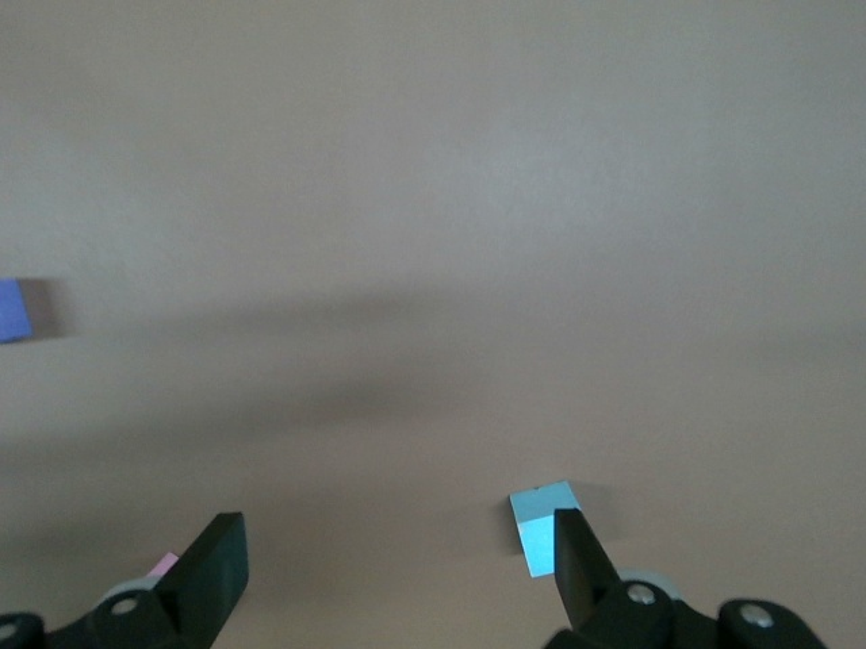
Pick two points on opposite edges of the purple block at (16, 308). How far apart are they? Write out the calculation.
Physical size: about 5.9 cm
Endpoints: (16, 280), (16, 340)
Size in pixels = 340 - 280 = 60 px
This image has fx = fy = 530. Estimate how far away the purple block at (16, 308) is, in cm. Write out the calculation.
Depth = focal length * physical size / size in pixels = 530 * 5.9 / 60 = 52.1 cm
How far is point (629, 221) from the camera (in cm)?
48.9
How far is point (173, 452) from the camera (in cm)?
54.5
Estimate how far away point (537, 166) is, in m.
0.482
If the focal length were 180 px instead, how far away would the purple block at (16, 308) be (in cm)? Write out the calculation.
Depth = focal length * physical size / size in pixels = 180 * 5.9 / 60 = 17.7 cm
